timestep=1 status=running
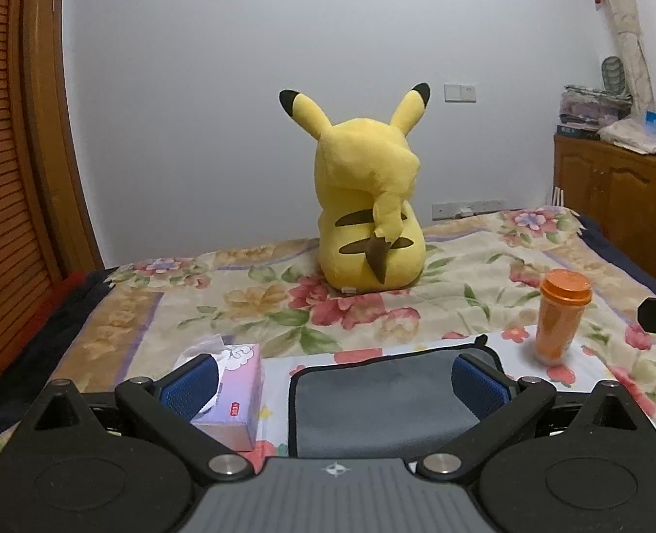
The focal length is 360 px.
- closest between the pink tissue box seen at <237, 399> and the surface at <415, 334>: The pink tissue box seen at <237, 399>
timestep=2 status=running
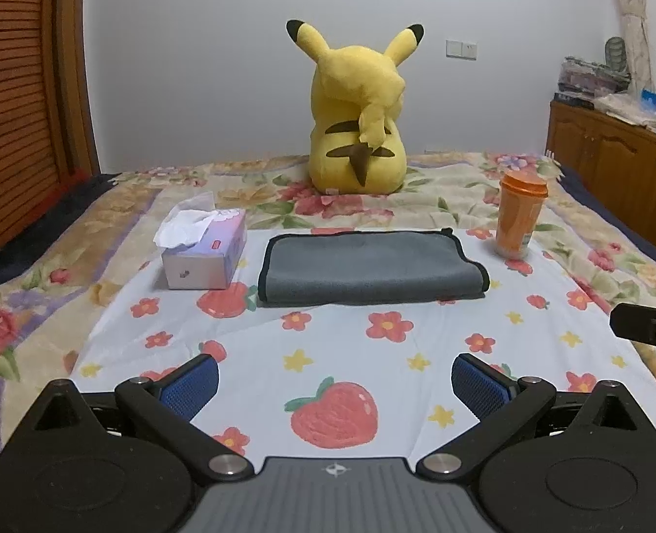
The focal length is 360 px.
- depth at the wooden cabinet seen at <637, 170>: 1057 mm
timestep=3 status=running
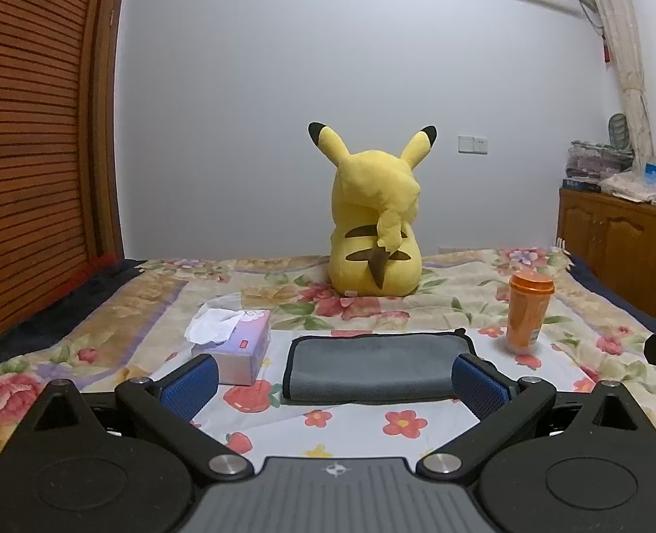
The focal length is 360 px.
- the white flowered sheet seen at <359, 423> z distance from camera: 411 mm
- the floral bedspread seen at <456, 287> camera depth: 916 mm
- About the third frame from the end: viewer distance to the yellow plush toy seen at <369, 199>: 704 mm
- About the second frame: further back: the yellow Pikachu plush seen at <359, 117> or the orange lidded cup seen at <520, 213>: The yellow Pikachu plush
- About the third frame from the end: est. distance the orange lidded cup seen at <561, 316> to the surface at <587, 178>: 1472 mm
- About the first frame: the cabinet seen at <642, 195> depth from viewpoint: 1054 mm
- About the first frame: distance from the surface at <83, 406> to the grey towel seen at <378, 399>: 416 mm
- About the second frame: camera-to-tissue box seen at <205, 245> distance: 456 mm
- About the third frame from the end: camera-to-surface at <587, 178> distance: 1419 mm
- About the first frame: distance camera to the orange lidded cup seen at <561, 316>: 423 mm
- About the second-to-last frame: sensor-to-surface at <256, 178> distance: 955 mm
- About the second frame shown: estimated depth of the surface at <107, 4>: 1240 mm
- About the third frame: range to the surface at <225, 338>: 498 mm
